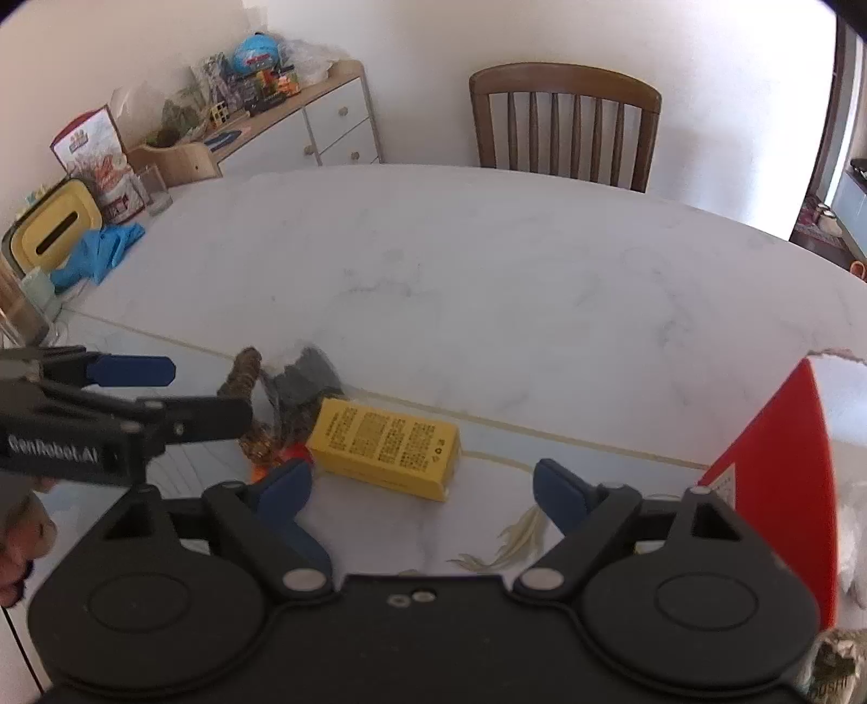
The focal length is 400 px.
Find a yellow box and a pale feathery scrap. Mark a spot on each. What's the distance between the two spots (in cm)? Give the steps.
Yellow box: pixel (385, 452), depth ≈ 18.8 cm
Pale feathery scrap: pixel (510, 542), depth ≈ 18.2 cm
Difference in the image plane ≈ 7.6 cm
Depth difference = 18.8 - 18.2 = 0.6 cm
Distance = √(difference in the image plane² + depth difference²) = √(7.6² + 0.6²) = 7.6 cm
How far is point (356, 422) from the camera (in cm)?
20.0
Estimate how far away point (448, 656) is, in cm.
4.2
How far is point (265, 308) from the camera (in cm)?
31.8
